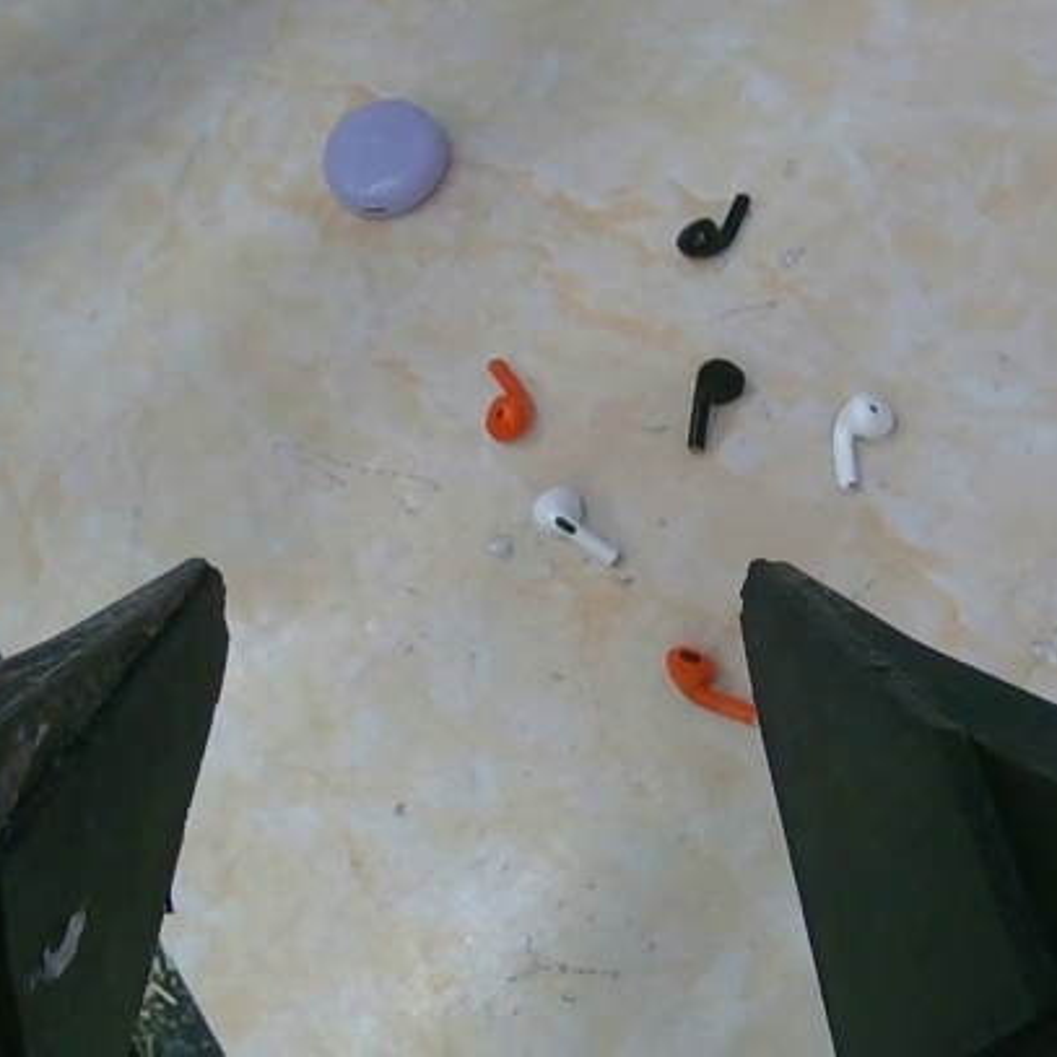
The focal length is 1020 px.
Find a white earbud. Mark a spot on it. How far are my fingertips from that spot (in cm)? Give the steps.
Where the fingertips would meet: at (491, 580), depth ≈ 14.9 cm
White earbud: at (866, 419), depth ≈ 32.6 cm
Ahead = object depth - fingertip depth = 32.6 - 14.9 = 17.7 cm
Right of the fingertips ≈ 11.6 cm
Down from the fingertips ≈ -2.7 cm
Total distance = sqrt(ahead^2 + right^2 + down^2) = sqrt(17.7^2 + 11.6^2 + (-2.7)^2) = 21.3 cm
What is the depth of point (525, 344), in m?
0.373
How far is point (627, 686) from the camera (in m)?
0.320
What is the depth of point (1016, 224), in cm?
35.0
